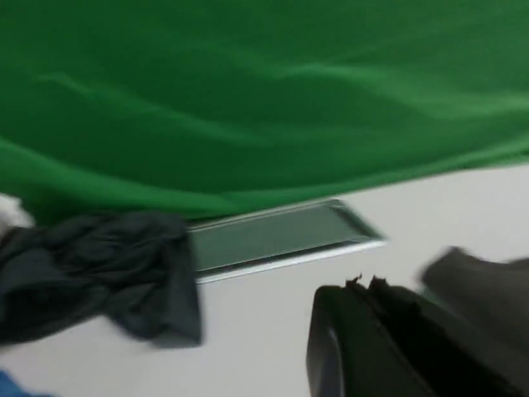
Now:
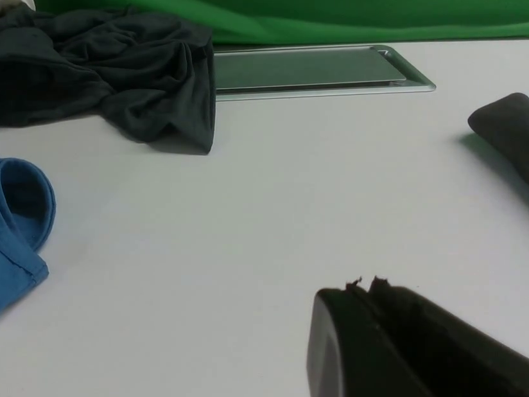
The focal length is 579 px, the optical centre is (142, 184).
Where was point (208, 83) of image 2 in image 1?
[191, 269]
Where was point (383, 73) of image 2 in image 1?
[340, 232]
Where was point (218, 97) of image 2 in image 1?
[203, 280]
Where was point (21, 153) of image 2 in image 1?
[43, 374]
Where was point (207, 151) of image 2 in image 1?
[200, 343]
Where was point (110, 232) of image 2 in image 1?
out of view
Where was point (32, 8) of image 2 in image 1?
[31, 226]
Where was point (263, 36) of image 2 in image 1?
[231, 209]
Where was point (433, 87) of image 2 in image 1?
[387, 240]
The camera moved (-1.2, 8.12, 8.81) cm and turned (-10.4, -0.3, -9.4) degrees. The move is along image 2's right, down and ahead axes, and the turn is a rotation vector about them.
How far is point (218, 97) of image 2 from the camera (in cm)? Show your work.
Match in image 1: (203, 280)
Lens distortion: small
With the camera's turn undone = (203, 280) rotated by (10.4, 0.3, 9.4) degrees = (197, 183)
Parallax in y = 183 - 97 = 86 px
Pixels from centre = 183 - 184 = -1 px
Depth = (focal length · move down - pixels from centre · move ahead) / parallax = (579 · 8.12 - (-1) · 8.81) / 86 = (4701.48 - (-8.81)) / 86 = 4710.29 / 86 = 54.8 cm
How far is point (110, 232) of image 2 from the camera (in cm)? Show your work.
Match in image 1: out of view, so can't triangulate
Depth ≈ 38.8 cm
